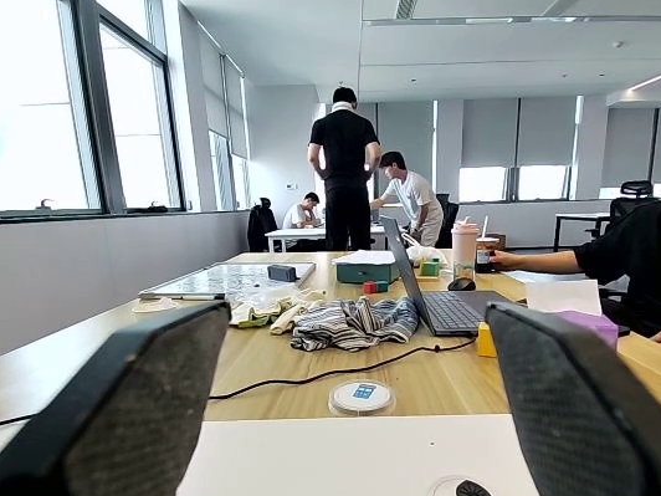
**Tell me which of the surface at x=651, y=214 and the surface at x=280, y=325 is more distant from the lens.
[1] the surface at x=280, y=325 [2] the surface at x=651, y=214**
[2] the surface at x=651, y=214

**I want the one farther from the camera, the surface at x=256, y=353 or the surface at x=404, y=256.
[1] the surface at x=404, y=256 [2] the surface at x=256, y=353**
[1] the surface at x=404, y=256

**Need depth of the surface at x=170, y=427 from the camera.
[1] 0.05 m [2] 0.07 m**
[2] 0.07 m

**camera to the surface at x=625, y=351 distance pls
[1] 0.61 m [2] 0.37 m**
[1] 0.61 m

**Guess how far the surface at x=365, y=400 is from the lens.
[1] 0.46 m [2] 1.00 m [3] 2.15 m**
[1] 0.46 m

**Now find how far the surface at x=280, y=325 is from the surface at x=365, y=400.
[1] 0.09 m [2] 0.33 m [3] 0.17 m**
[2] 0.33 m

